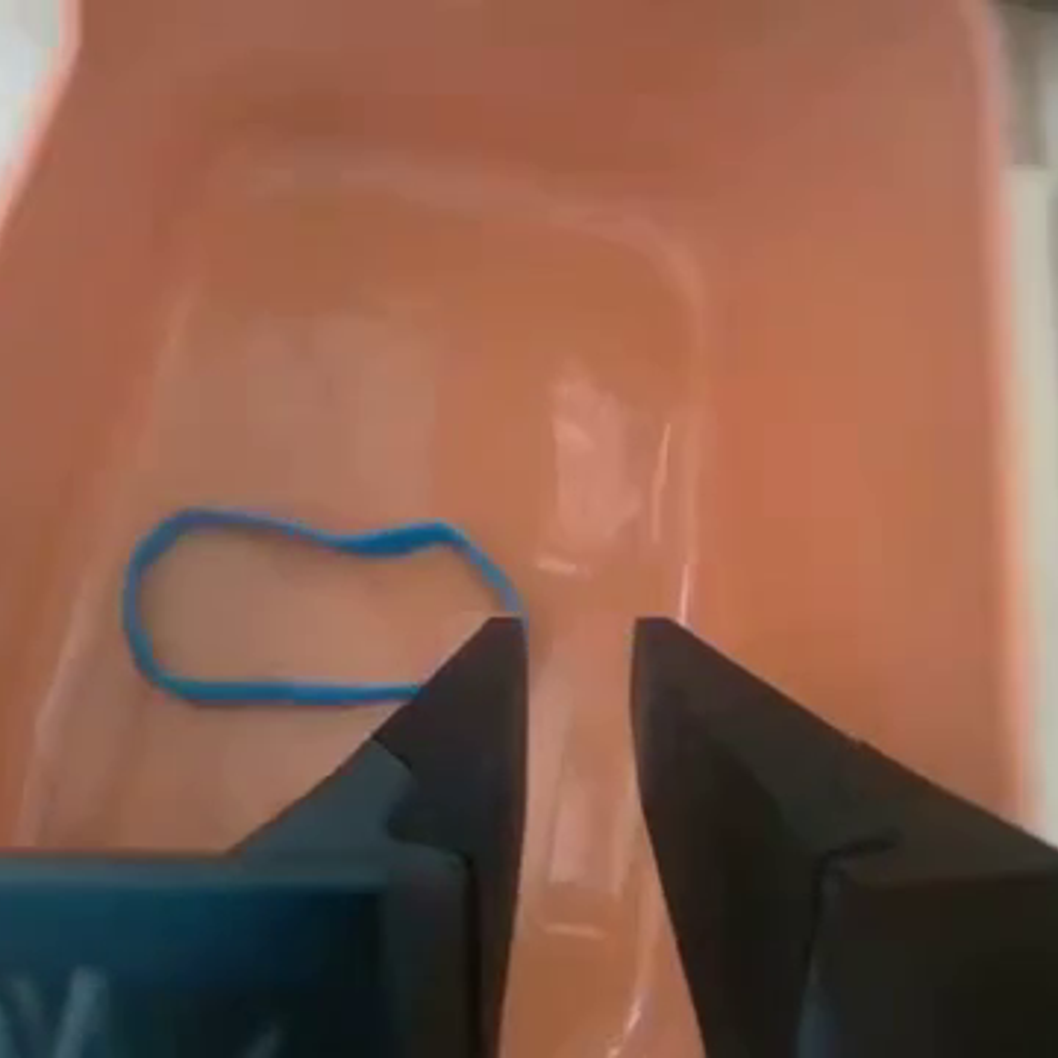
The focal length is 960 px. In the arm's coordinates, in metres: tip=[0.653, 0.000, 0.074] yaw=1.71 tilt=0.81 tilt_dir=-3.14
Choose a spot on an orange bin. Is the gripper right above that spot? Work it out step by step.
Orange bin: at (833, 442)
Spot straight below the gripper: (488, 796)
Offset right in the image ≈ 0.053 m
Offset up in the image ≈ 0.053 m
Image right, in the arm's axes = (cos(yaw), sin(yaw)) = (cos(1.71), sin(1.71)) = (-0.139, 0.990)
Image up, in the arm's axes = (-sin(yaw), cos(yaw)) = (-0.990, -0.139)
Move = offset right × image right + offset up × image up = 0.053 × (-0.139, 0.990) + 0.053 × (-0.990, -0.139) = (-0.060, 0.045) m
Target = tip + move = (0.653, 0.000) + (-0.060, 0.045) = (0.593, 0.045) m
Length of the move = √((-0.060)² + 0.045²) = 0.075 m
Lined up (within 0.02 m)? 0.075 ≥ 0.02, so no
